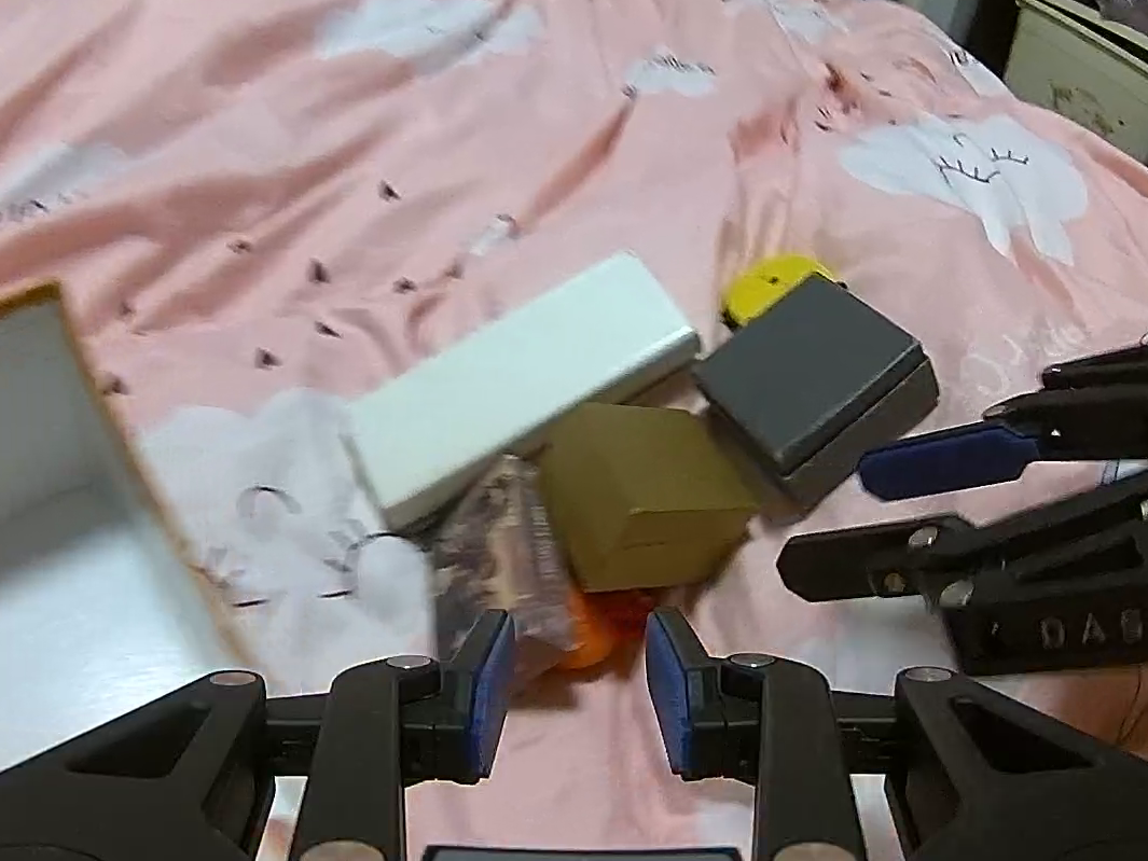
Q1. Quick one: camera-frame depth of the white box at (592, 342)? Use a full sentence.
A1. The white box at (592, 342) sits 337 mm from the camera.

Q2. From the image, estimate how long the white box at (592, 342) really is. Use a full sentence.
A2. From one end to the other, the white box at (592, 342) is roughly 150 mm.

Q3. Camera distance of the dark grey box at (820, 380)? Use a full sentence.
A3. The range from the camera to the dark grey box at (820, 380) is 292 mm.

